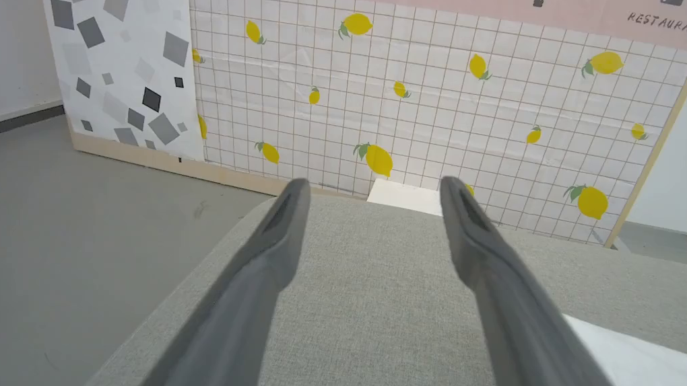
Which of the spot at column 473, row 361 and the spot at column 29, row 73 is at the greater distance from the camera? The spot at column 29, row 73
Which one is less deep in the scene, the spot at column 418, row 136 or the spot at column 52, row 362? The spot at column 52, row 362
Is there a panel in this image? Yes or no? Yes
